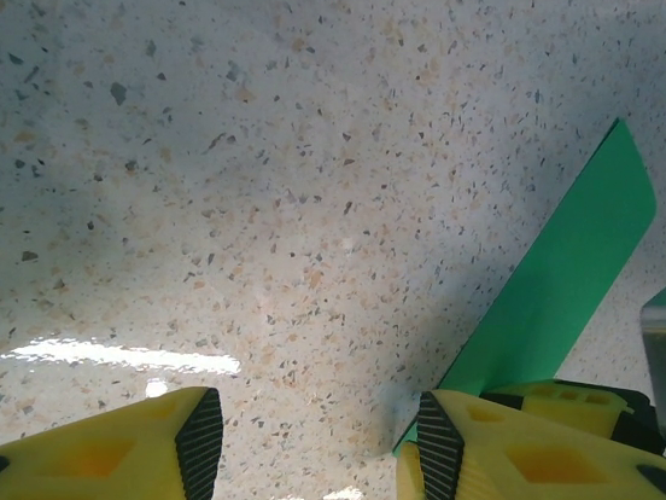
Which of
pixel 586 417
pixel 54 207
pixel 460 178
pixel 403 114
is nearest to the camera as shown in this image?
pixel 54 207

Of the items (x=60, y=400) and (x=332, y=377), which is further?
(x=332, y=377)

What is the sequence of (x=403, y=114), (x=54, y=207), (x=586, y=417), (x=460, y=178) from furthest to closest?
(x=586, y=417) → (x=460, y=178) → (x=403, y=114) → (x=54, y=207)

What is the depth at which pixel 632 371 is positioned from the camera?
36.4cm

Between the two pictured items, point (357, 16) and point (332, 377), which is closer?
point (357, 16)

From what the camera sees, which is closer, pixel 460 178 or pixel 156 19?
pixel 156 19

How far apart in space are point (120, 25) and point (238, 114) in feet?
0.106

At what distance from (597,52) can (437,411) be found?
0.188 m

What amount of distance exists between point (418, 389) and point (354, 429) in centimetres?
3.4

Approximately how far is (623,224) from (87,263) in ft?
0.906

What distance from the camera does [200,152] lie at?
0.113 meters

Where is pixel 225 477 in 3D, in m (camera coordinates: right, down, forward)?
(-0.035, 0.074, 0.152)

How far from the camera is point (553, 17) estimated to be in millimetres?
176

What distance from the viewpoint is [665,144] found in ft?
0.886

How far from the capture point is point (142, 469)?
0.200 feet

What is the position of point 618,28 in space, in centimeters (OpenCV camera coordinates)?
(12.4, -9.6, 20.4)

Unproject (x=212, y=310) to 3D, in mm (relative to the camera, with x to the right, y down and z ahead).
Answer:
(-33, 17, 129)

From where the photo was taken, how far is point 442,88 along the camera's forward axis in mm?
154

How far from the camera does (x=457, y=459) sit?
0.073 metres

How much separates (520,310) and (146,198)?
18.8 centimetres

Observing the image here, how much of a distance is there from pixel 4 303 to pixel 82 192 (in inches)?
1.15

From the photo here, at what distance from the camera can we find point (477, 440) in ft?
0.229

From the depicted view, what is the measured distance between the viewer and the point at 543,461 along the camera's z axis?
0.072m
